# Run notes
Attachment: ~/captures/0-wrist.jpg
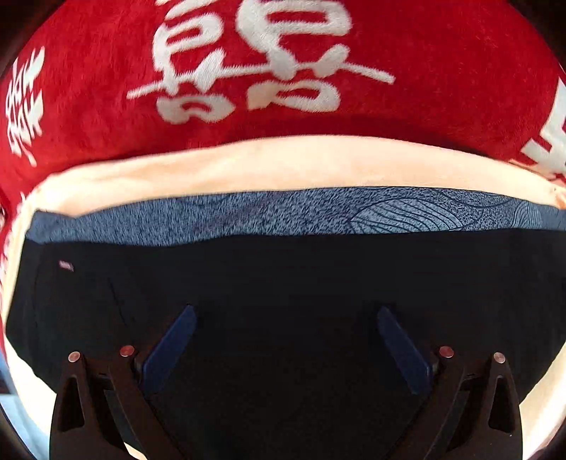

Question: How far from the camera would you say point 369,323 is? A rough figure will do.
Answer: 0.11 m

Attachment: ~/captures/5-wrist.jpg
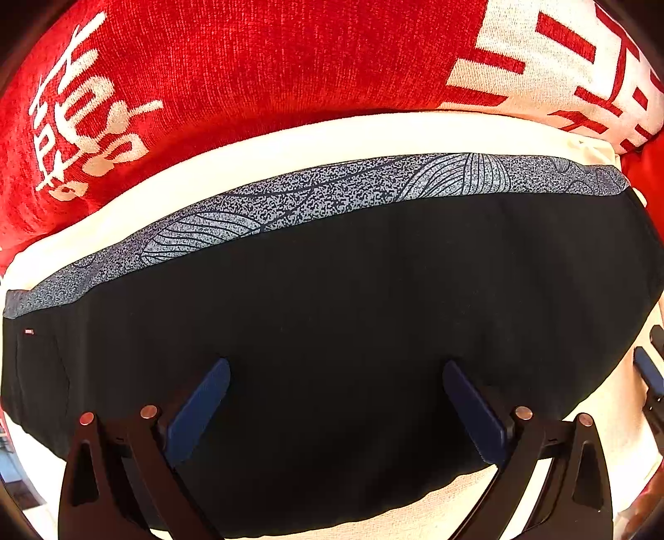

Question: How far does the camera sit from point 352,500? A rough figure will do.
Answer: 0.09 m

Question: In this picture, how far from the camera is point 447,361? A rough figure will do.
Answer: 0.11 m

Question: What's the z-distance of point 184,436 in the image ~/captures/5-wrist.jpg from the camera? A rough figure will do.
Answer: 0.07 m

